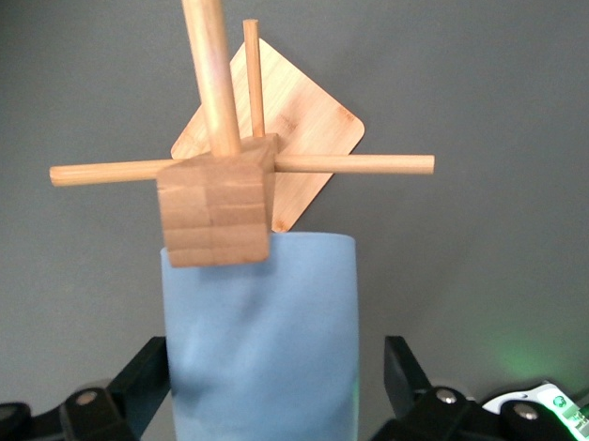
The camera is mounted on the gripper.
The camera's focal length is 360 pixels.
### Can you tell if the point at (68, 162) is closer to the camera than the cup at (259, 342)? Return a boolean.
False

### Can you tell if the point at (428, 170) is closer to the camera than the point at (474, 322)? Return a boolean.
True

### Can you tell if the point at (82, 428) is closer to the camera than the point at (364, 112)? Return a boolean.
True

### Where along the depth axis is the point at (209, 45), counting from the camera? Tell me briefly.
Around 95 mm.

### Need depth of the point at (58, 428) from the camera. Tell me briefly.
It's about 101 mm away.

